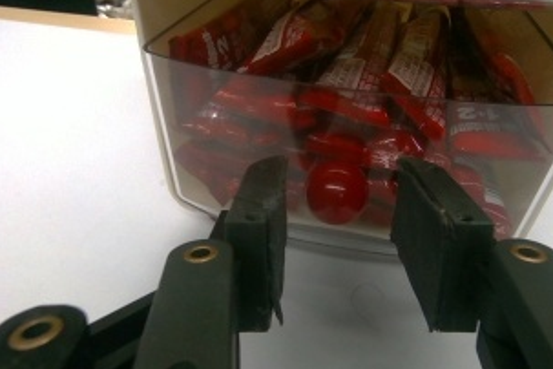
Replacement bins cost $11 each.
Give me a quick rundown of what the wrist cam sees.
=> A dark two-fingered gripper is open in front of a pale bin with a clear front panel, on a white surface. The bin holds a bunch of red packets with pale printing, and a shiny red ball-shaped knob sits at the front between the fingers.
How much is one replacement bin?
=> One replacement bin costs $11.
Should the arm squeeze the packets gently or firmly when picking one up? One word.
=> Gently
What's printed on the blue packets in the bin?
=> The packets in the bin are red, not blue.
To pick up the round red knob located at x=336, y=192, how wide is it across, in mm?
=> Width-wise, the round red knob located at x=336, y=192 comes in at 16 millimetres.
